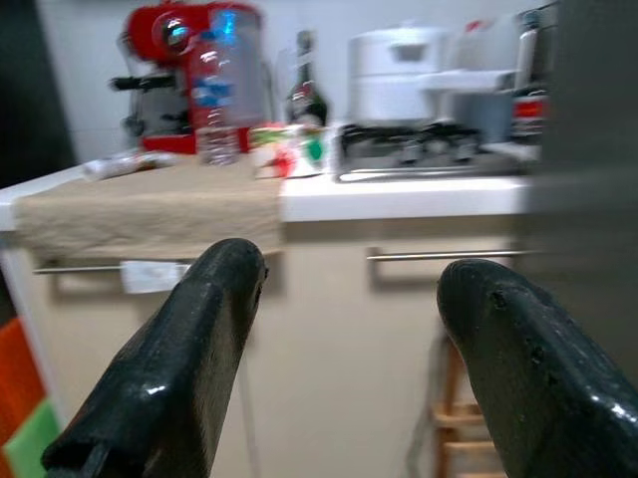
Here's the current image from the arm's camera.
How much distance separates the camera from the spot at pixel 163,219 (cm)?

around 48.0 cm

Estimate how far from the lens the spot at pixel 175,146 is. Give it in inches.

around 31.1 in

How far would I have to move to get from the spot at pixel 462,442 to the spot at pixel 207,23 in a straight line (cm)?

around 80.8 cm

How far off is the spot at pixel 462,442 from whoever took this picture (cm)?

around 57.7 cm

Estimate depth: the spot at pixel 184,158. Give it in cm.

around 75.2 cm

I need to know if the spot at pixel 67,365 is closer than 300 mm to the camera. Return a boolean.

false

